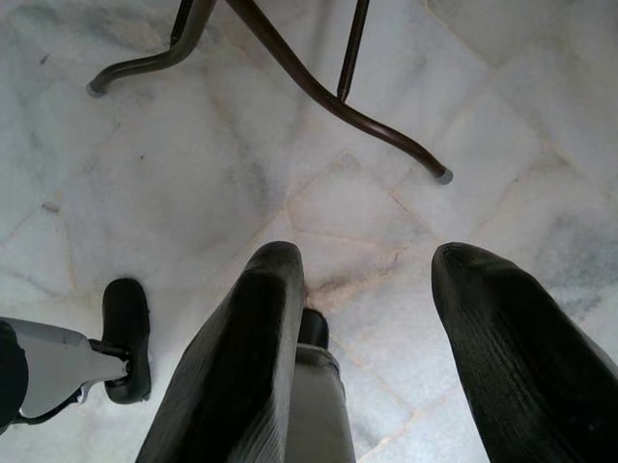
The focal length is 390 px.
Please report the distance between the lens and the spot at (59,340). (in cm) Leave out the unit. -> 41.5
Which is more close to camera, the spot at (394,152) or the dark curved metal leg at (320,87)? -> dark curved metal leg at (320,87)
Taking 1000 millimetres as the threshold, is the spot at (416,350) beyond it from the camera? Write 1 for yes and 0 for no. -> 0
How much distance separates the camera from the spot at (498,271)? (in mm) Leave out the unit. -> 75
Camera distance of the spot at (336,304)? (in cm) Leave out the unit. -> 65.0
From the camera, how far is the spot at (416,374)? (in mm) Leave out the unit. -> 637
